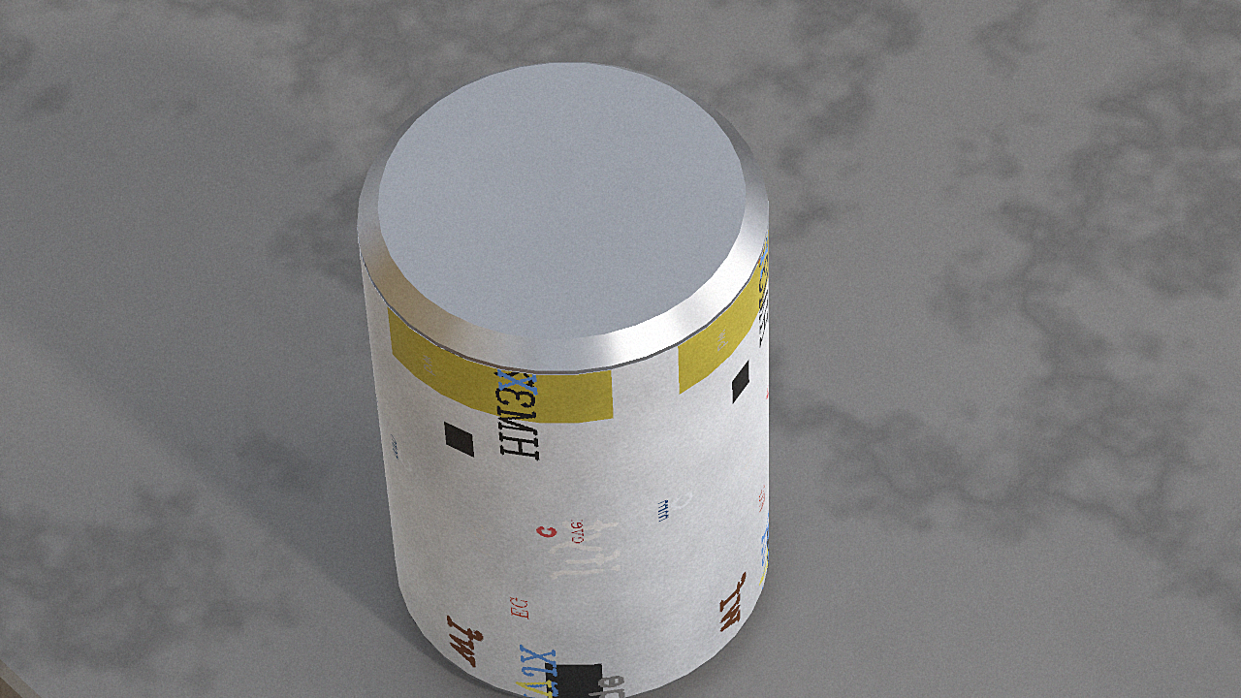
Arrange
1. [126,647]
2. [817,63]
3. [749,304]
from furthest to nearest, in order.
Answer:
[817,63]
[126,647]
[749,304]

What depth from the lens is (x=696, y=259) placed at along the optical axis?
0.751 metres

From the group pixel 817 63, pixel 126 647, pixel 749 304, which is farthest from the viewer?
pixel 817 63

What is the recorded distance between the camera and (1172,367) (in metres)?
0.873

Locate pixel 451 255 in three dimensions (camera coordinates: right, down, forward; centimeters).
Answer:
(-3.0, -1.7, 75.3)

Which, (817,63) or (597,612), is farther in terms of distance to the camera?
(817,63)

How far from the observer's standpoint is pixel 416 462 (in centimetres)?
78.2

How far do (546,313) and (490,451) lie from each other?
0.032 metres

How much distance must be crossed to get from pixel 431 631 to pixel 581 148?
0.111 m

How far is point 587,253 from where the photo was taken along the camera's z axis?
0.752m

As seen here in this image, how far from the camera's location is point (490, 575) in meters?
0.793

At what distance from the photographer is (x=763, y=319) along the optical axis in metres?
0.773

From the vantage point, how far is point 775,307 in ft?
2.909

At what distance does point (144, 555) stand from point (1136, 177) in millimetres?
227

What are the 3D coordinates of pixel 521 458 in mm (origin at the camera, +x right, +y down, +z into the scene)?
(-18, 20, 761)

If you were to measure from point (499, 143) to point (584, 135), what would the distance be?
0.60 inches

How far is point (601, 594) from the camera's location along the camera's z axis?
0.792m

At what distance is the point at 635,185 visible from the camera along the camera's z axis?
76.2 cm

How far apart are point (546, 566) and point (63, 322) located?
0.503 feet

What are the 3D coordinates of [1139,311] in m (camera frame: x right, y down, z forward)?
(0.108, -0.008, 0.883)

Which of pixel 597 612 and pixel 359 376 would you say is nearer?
pixel 597 612

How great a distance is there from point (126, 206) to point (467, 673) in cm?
14.8
